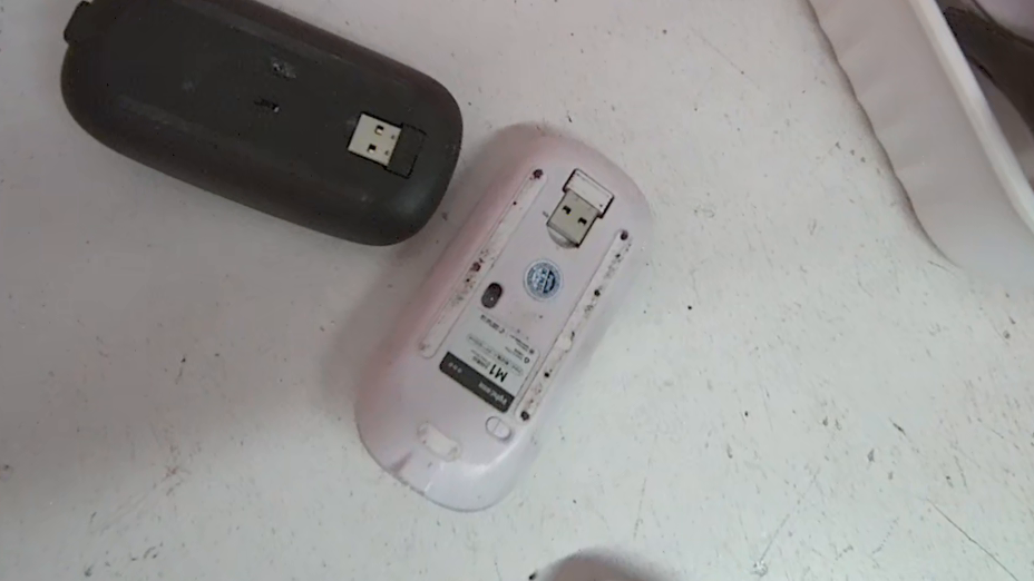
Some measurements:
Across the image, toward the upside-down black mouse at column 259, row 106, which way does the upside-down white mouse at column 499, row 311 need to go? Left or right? left
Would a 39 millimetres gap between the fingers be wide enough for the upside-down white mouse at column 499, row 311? No
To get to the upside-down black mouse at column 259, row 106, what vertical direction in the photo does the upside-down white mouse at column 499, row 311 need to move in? up
